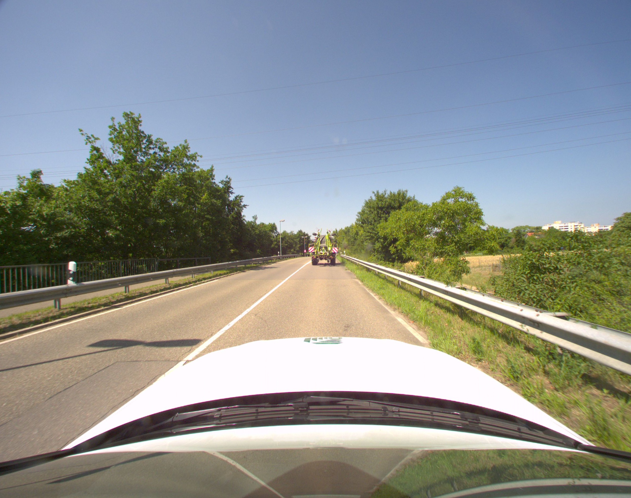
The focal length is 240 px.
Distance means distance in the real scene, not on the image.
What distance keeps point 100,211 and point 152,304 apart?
9.44 m

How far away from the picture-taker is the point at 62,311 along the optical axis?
5.64m

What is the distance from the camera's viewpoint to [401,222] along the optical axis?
43.1 ft

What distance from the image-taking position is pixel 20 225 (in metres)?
9.15

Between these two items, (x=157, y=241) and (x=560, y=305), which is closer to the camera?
(x=560, y=305)

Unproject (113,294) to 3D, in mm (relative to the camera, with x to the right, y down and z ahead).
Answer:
(-6784, 1518, 7767)

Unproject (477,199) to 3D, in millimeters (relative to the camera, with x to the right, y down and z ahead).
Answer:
(9336, -2833, 13950)

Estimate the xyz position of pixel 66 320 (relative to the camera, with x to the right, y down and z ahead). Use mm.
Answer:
(-5633, 1589, 5242)

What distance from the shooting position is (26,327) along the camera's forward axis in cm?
457

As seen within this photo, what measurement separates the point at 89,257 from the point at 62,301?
9.46 m

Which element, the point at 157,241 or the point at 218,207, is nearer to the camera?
the point at 157,241

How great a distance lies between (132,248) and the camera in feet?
48.8

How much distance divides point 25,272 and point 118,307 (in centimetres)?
729

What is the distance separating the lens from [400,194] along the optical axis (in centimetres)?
2119

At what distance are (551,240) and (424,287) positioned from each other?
3287 millimetres

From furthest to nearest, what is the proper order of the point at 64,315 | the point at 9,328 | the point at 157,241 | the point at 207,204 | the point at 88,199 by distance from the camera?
1. the point at 207,204
2. the point at 157,241
3. the point at 88,199
4. the point at 64,315
5. the point at 9,328

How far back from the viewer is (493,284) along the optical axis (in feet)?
22.7

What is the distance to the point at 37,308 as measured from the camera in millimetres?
6176

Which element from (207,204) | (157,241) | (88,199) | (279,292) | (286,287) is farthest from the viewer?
(207,204)

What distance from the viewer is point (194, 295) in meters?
8.20

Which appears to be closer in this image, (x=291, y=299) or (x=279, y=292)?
(x=291, y=299)

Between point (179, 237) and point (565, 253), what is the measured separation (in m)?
22.4

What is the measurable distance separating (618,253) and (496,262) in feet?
7.38
